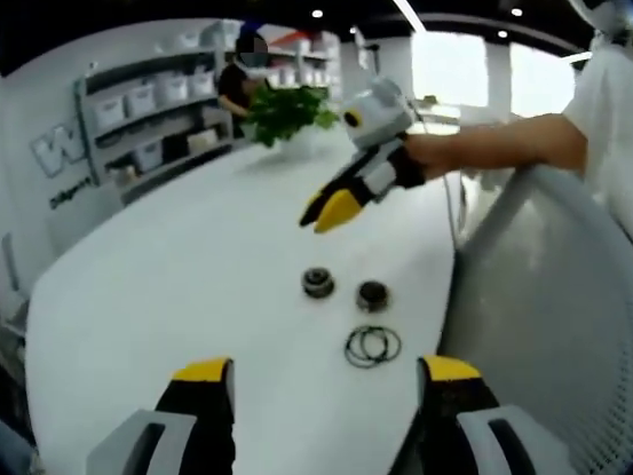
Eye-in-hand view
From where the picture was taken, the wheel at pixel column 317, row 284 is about 31 cm away.
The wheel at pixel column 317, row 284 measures 4 cm across.
